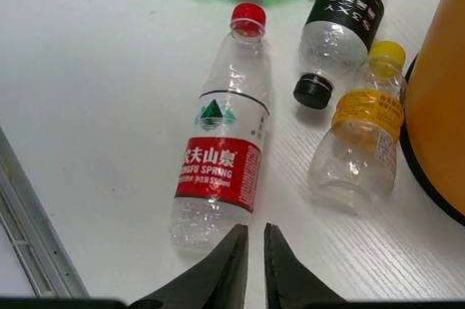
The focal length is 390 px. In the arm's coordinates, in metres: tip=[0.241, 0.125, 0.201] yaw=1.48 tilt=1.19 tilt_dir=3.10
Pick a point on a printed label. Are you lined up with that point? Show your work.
Printed label: at (346, 3)
Going straight down, the gripper lands at: (293, 276)
Gap right in the image ≈ 0.051 m
Gap up in the image ≈ 0.216 m
Image right, in the arm's axes = (cos(yaw), sin(yaw)) = (cos(1.48), sin(1.48)) = (0.091, 0.996)
Image up, in the arm's axes = (-sin(yaw), cos(yaw)) = (-0.996, 0.091)
Move = gap right · image right + gap up · image up = 0.051 · (0.091, 0.996) + 0.216 · (-0.996, 0.091) = (-0.210, 0.070) m
Goal = tip + move = (0.241, 0.125) + (-0.210, 0.070) = (0.031, 0.195) m
Length of the move = √((-0.210)² + 0.070²) = 0.221 m
Lined up (within 0.02 m)? 0.221 ≥ 0.02, so no
